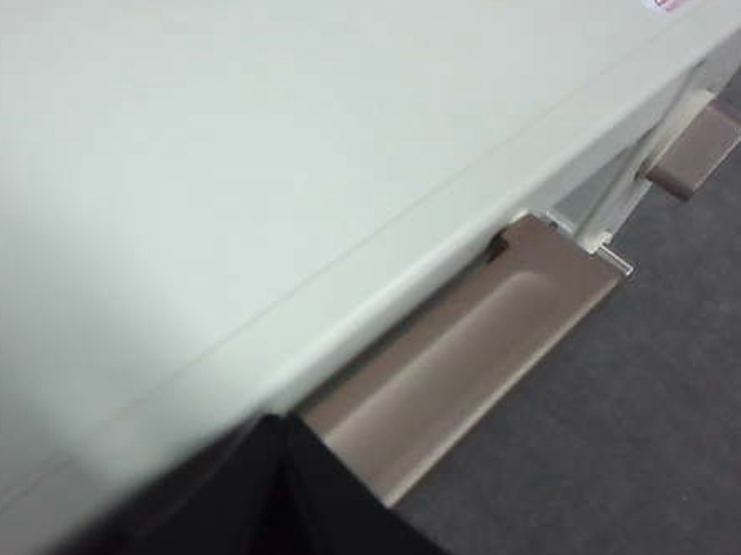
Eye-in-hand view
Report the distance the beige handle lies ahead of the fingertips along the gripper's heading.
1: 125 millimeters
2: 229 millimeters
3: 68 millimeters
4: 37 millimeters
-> 4
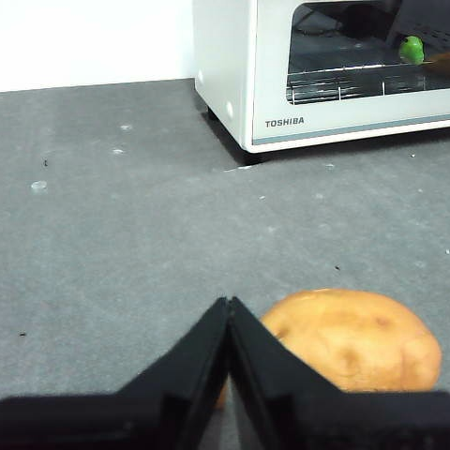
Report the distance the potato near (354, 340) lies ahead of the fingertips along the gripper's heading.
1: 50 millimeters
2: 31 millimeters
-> 1
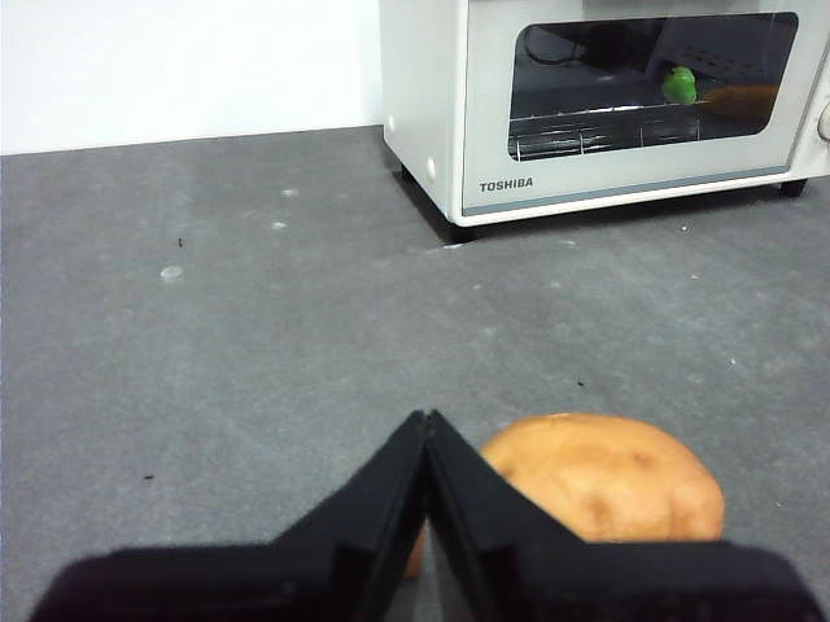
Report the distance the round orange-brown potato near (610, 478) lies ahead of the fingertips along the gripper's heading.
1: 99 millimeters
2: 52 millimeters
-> 2
